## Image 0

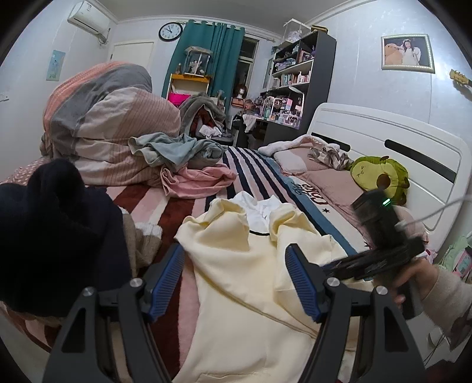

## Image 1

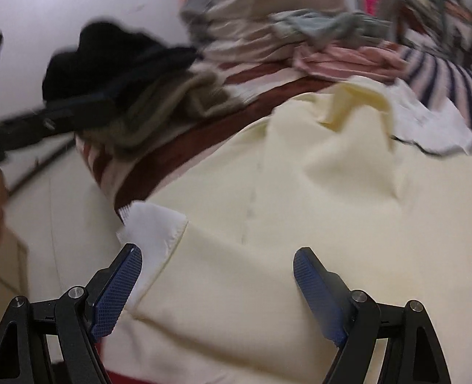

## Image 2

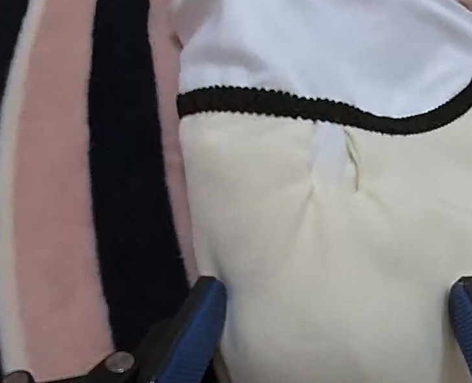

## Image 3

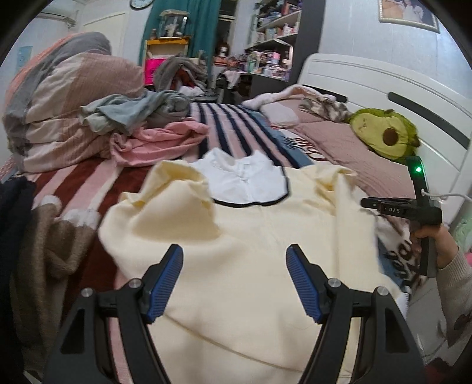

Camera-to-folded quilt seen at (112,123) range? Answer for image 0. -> Around 45.7 centimetres.
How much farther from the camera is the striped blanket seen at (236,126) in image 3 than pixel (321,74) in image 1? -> 33.3 centimetres.
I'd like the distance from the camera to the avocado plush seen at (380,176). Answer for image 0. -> Around 68.8 centimetres.
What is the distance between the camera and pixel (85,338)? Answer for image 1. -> Around 4.5 centimetres.
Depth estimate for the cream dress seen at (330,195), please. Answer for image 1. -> Around 18.9 centimetres.
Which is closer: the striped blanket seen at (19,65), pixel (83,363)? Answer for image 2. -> Pixel (83,363).
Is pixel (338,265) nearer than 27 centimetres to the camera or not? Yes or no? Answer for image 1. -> Yes.
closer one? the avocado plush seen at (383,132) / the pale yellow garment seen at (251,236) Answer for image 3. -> The pale yellow garment.
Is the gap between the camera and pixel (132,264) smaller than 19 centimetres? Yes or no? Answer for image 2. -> Yes.
